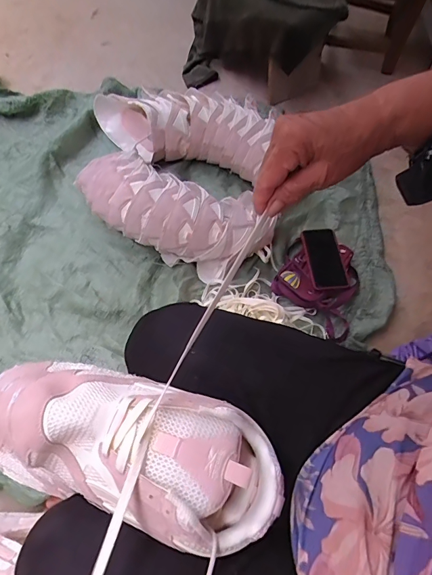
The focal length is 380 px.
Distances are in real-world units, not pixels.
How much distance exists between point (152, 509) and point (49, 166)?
2.987 ft

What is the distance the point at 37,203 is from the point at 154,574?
0.855 metres

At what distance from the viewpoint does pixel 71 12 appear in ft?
4.330

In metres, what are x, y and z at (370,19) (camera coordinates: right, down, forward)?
(0.598, -1.034, 1.477)

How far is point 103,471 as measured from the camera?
317 mm

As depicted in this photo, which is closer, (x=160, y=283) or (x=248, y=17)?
(x=160, y=283)

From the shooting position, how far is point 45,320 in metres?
0.842

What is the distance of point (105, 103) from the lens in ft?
3.256

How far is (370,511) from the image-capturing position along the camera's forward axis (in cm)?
28.1

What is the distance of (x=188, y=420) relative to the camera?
0.328 metres

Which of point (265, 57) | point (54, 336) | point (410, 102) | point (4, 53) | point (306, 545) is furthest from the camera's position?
point (4, 53)

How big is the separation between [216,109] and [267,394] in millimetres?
807

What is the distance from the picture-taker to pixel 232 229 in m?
0.819

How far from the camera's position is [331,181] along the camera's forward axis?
0.991 ft

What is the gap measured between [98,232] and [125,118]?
0.323m

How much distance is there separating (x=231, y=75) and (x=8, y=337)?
1004mm

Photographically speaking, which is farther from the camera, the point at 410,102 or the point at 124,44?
the point at 124,44

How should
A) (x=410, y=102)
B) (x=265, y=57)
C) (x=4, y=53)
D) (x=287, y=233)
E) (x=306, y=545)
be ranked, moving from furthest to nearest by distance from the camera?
(x=4, y=53)
(x=265, y=57)
(x=287, y=233)
(x=306, y=545)
(x=410, y=102)

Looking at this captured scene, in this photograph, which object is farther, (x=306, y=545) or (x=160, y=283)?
(x=160, y=283)

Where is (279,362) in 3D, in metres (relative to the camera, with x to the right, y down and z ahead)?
(0.068, 0.080, 0.407)

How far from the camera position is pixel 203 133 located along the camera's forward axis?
957mm

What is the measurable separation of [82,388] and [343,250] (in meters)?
0.719

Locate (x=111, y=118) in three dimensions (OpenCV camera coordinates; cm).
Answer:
(-27.8, -44.9, 101.7)
